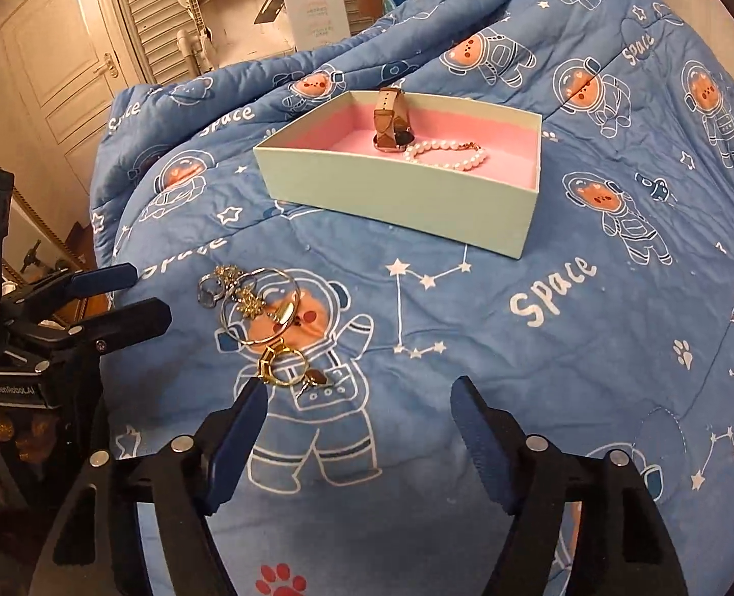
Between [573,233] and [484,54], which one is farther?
[484,54]

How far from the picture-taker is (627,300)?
0.145 meters

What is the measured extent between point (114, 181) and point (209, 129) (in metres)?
0.146

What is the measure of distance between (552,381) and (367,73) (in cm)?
38.3

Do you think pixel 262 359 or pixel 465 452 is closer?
pixel 465 452

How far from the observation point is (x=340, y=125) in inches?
11.48

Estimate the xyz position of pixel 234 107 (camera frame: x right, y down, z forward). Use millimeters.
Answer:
(-170, -246, 323)

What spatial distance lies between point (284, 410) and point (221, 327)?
2.69 inches

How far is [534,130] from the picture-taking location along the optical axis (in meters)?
0.225

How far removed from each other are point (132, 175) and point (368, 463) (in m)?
0.425

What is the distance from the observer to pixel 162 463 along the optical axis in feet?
0.193

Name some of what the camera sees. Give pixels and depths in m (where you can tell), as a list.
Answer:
- watch (392, 121): 0.244 m
- pearl bracelet (448, 155)
- pale green box (398, 193): 0.182 m

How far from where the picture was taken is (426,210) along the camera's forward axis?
18.2 centimetres

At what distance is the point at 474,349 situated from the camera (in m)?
0.145

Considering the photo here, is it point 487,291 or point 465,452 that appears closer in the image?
point 465,452

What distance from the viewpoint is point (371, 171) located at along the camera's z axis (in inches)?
7.04

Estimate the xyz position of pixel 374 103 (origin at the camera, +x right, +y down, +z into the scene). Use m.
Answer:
(0.009, -0.203, 0.282)

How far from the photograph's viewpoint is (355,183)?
0.191m
